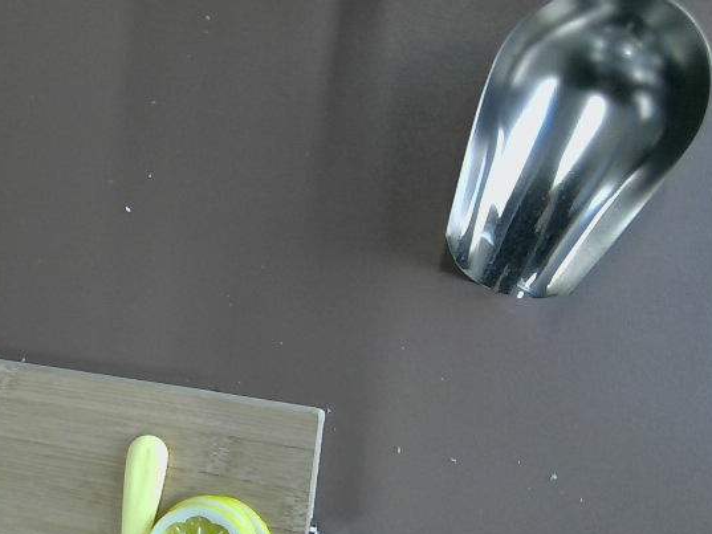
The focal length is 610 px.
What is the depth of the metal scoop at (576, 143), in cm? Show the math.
Actual size ≈ 9.2 cm
Opposite edges: (476, 115), (668, 170)
Apparent size = sqrt((668 - 476)^2 + (170 - 115)^2) = 200 px
Depth = focal length * actual size / apparent size = 610 * 9.2 / 200 = 28.1 cm
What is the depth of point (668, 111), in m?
0.285
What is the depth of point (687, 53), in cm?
27.3
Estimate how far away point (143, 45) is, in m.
0.358
